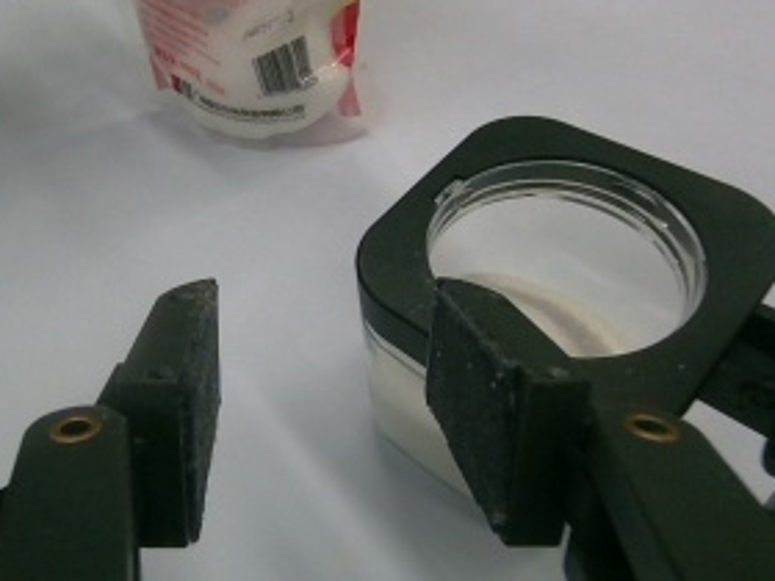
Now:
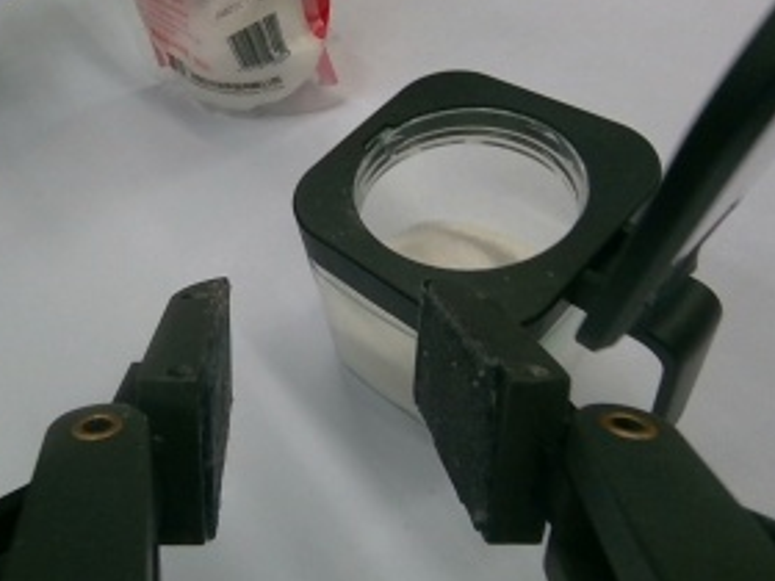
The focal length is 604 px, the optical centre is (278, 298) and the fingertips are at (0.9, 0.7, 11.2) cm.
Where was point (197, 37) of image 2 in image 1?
[217, 57]
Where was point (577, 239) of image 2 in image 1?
[701, 323]
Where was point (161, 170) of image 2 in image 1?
[164, 202]
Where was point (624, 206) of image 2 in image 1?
[752, 284]
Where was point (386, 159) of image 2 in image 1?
[452, 213]
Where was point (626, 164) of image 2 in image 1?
[748, 235]
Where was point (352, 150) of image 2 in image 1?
[419, 204]
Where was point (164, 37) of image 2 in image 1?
[170, 56]
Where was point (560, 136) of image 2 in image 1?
[659, 197]
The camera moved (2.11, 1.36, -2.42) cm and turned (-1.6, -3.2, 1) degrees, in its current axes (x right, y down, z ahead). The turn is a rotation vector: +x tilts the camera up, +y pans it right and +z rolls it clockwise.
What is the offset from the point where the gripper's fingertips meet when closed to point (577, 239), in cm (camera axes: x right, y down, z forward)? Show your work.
Match in image 1: (701, 323)
Lens distortion: small
With the camera's turn undone = (701, 323) rotated by (1.6, 3.2, -1) degrees = (753, 299)
Shift in x = 753 − 577 = 176 px
Pixels from centre = 753 − 278 = 475 px
Depth = (focal length × move right − pixels from centre × move ahead) ÷ shift = (604 × 2.11 − 475 × (-2.42)) ÷ 176 = (1274.44 − (-1149.5)) ÷ 176 = 2423.94 ÷ 176 = 13.8 cm
Right of the camera = (x − centre x) × depth ÷ focal length = (577 − 278) × 13.8 ÷ 604 = 6.8 cm
Down from the camera = (y − centre y) × depth ÷ focal length = (239 − 298) × 13.8 ÷ 604 = -1.3 cm
Offset = (right, down, depth) − fingertips = (6.8, -1.3, 13.8) − (0.9, 0.7, 11.2) = (5.9, -2.0, 2.6) cm
Would closing now pinch that exact spot? no
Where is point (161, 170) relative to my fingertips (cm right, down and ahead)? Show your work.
Match in image 1: (164, 202)
Lens distortion: small
With the camera's turn undone = (164, 202) rotated by (1.6, 3.2, -1) degrees = (196, 187)
Shift in x = 196 − 161 = 35 px
Pixels from centre = 196 − 278 = -82 px
Depth = (focal length × move right − pixels from centre × move ahead) ÷ shift = (604 × 2.11 − (-82) × (-2.42)) ÷ 35 = (1274.44 − 198.44) ÷ 35 = 1076 ÷ 35 = 30.7 cm
Right of the camera = (x − centre x) × depth ÷ focal length = (161 − 278) × 30.7 ÷ 604 = -5.9 cm
Down from the camera = (y − centre y) × depth ÷ focal length = (170 − 298) × 30.7 ÷ 604 = -6.5 cm
Offset = (right, down, depth) − fingertips = (-5.9, -6.5, 30.7) − (0.9, 0.7, 11.2) = (-6.8, -7.2, 19.5) cm
Would closing now pinch that exact spot? no
